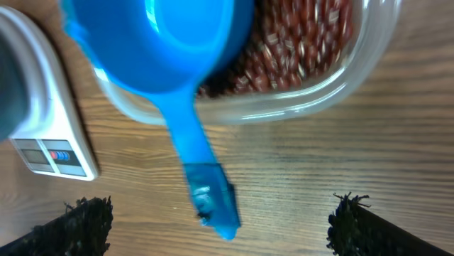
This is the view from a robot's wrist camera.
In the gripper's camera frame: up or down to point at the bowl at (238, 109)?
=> up
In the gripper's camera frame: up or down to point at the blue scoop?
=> up
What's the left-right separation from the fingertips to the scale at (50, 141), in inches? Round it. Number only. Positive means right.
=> -9
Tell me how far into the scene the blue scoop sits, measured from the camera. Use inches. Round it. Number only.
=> 6
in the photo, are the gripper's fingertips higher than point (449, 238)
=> yes
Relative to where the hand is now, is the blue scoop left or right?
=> left
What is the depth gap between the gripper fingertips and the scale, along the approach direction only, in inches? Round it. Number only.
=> 7
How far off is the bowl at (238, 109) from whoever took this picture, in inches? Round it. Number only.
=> 5
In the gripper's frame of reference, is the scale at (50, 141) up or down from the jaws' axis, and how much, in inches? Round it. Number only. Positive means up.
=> -3
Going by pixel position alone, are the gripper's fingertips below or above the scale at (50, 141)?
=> below
